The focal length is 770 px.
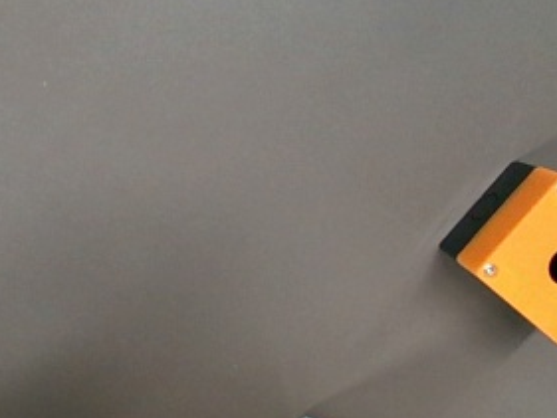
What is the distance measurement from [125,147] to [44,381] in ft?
0.513

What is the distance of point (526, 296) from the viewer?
43.3cm

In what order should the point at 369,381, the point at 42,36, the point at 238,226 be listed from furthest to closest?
1. the point at 369,381
2. the point at 238,226
3. the point at 42,36

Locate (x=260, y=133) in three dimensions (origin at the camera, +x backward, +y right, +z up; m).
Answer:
(-0.456, -0.011, 0.043)

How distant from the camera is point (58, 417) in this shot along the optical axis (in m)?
0.471

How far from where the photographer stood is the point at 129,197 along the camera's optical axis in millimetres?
453

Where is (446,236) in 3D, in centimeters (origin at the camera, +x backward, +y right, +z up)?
(-48.3, 10.3, -1.8)

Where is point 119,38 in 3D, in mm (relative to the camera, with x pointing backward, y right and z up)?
(-435, -90, 96)

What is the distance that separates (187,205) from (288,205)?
0.199 ft

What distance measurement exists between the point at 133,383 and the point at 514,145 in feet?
0.904

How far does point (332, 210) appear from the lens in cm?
47.0

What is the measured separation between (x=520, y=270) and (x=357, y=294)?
0.328ft

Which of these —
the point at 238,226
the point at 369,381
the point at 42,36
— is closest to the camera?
the point at 42,36

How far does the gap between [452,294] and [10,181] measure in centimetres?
28.0

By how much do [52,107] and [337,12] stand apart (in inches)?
6.74

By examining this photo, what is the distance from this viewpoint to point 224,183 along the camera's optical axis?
459 mm

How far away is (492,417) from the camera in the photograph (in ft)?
1.680

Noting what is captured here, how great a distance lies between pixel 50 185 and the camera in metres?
0.445

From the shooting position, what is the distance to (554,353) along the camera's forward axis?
0.509 meters

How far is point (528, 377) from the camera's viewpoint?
1.671 feet

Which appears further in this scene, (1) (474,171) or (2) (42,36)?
(1) (474,171)

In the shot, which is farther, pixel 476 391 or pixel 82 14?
pixel 476 391
